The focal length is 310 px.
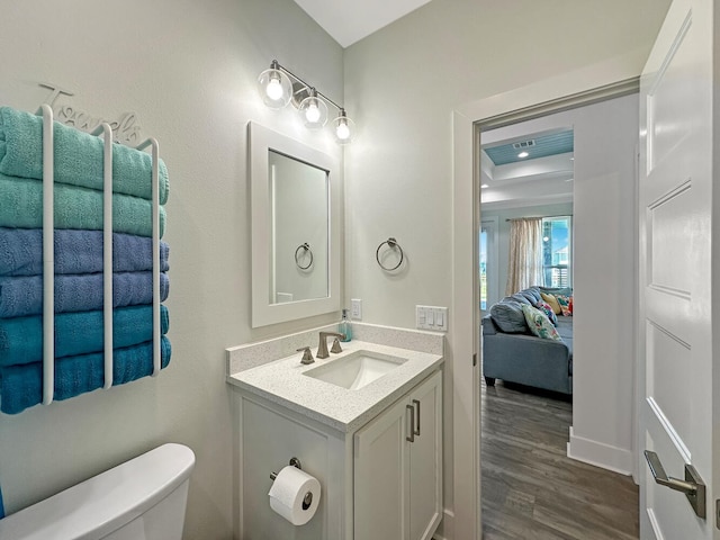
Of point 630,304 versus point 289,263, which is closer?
point 289,263

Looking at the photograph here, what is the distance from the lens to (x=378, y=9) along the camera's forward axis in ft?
5.28

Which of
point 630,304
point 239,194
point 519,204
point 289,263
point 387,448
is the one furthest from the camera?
point 519,204

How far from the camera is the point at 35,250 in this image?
2.24ft

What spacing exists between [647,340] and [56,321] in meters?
1.70

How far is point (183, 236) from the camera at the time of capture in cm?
115

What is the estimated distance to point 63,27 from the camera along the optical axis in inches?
34.8

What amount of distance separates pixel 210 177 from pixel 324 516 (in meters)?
1.28

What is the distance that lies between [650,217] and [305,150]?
143 centimetres

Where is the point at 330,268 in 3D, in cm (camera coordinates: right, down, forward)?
(-17, -1, 178)

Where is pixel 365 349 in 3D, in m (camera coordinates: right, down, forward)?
(0.03, 0.43, 1.66)

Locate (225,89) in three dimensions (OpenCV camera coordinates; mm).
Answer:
(-555, -745, 1273)

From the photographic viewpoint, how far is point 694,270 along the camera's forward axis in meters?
0.66

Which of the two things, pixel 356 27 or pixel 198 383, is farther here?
pixel 356 27

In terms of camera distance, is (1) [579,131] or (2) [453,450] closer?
(2) [453,450]

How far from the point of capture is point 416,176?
1622 millimetres

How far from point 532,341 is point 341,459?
2791 mm

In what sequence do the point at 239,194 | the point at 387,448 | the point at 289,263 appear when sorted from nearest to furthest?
the point at 387,448, the point at 239,194, the point at 289,263

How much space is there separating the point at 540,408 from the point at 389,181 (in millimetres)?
2641

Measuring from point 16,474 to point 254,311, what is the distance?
0.79 meters

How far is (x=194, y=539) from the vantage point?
3.83 feet

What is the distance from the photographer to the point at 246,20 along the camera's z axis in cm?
135

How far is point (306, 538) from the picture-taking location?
3.43 ft
